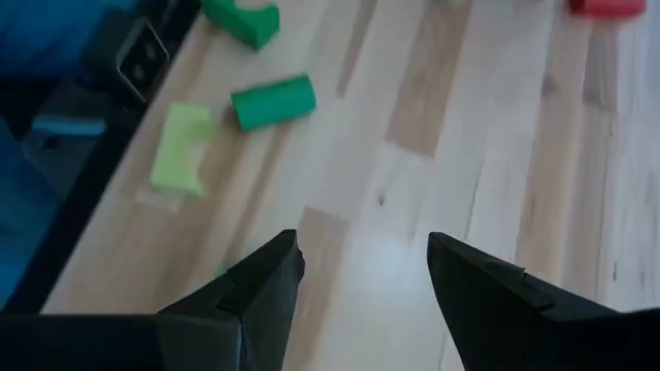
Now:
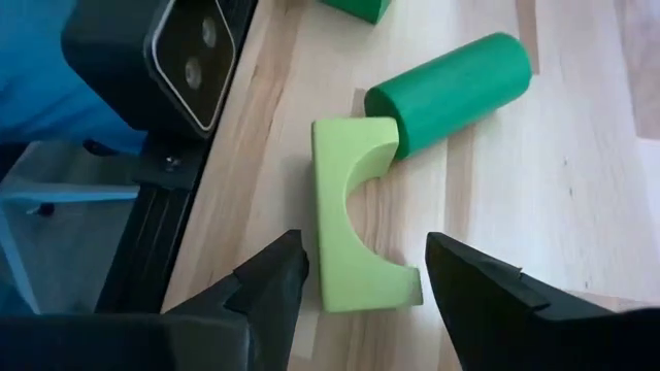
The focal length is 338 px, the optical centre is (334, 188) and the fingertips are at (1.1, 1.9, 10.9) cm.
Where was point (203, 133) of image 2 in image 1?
[143, 101]
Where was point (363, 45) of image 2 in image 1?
[247, 65]
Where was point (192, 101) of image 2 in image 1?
[137, 86]
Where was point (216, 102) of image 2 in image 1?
[150, 87]
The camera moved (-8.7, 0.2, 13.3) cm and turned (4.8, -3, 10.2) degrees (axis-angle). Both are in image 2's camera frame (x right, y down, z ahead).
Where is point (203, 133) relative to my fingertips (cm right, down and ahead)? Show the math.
In image 1: (143, 101)
Lens distortion: too large to triangulate
Estimated depth ≈ 12.1 cm
Right of the camera = (x − centre x) × depth / focal length = (203 − 334) × 12.1 / 338 = -4.7 cm
Down from the camera = (y − centre y) × depth / focal length = (133 − 188) × 12.1 / 338 = -2.0 cm
Offset = (right, down, depth) − fingertips = (-4.7, -2.0, 12.1) − (1.1, 1.9, 10.9) = (-5.8, -3.9, 1.2) cm
Between the fingers? no
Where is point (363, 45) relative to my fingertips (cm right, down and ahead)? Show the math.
In image 1: (247, 65)
Lens distortion: small
With the camera's turn undone = (247, 65) rotated by (-4.8, 3, -10.2) degrees = (250, 112)
Shift in x = 250 − 363 = -113 px
Pixels from centre = 250 − 334 = -84 px
Depth = (focal length × move right − pixels from centre × move ahead) / shift = (338 × (-8.7) − (-84) × 13.3) / (-113) = (-2940.6 − (-1117.2)) / (-113) = -1823.4 / (-113) = 16.1 cm
Right of the camera = (x − centre x) × depth / focal length = (363 − 334) × 16.1 / 338 = 1.4 cm
Down from the camera = (y − centre y) × depth / focal length = (45 − 188) × 16.1 / 338 = -6.8 cm
Offset = (right, down, depth) − fingertips = (1.4, -6.8, 16.1) − (1.1, 1.9, 10.9) = (0.3, -8.7, 5.2) cm
Between the fingers? no
